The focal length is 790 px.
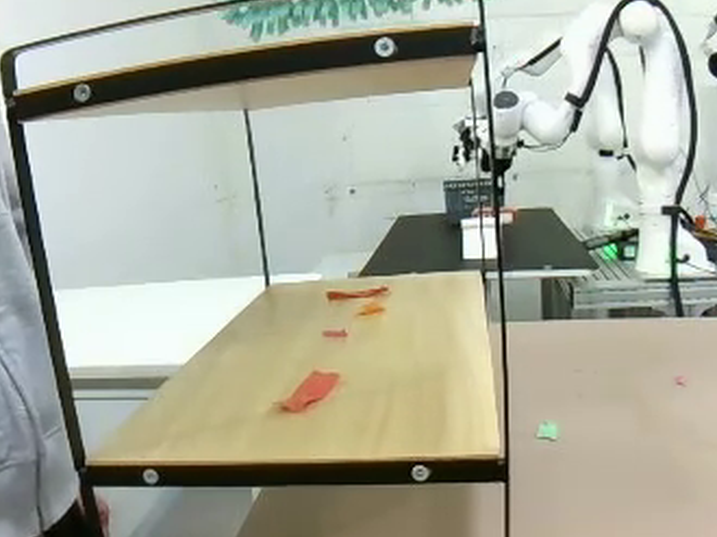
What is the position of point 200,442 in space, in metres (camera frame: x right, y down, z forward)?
(-0.076, 0.084, 0.371)

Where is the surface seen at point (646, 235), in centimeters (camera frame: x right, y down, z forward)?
(77.3, -10.3, 202.4)

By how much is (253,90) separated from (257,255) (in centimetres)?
344.2

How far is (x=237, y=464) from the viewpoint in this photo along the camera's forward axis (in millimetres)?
345

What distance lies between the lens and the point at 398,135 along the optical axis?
360.9 cm

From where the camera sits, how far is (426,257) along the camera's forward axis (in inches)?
83.08

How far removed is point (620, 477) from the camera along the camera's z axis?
635mm

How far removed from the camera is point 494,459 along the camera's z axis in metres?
0.33

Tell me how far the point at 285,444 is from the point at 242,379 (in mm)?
109

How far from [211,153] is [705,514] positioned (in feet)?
10.74

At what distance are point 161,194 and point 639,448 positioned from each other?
8.236ft

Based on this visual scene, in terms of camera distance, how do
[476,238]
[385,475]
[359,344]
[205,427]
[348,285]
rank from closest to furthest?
[385,475] < [205,427] < [359,344] < [348,285] < [476,238]

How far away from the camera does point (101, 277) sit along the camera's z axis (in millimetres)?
2342

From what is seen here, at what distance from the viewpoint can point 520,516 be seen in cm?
58.7

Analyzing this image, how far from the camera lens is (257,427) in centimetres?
38.8

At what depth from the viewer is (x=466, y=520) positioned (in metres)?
0.59

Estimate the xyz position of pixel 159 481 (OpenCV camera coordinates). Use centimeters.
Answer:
(-9.3, 10.0, 35.2)

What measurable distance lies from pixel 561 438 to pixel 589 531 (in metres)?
0.17

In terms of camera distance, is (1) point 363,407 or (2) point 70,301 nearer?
(1) point 363,407

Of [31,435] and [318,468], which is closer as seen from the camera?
[318,468]

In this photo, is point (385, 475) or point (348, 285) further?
point (348, 285)

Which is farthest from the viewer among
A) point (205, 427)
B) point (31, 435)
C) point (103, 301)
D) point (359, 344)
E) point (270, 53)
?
point (103, 301)

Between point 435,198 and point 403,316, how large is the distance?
310.4 cm
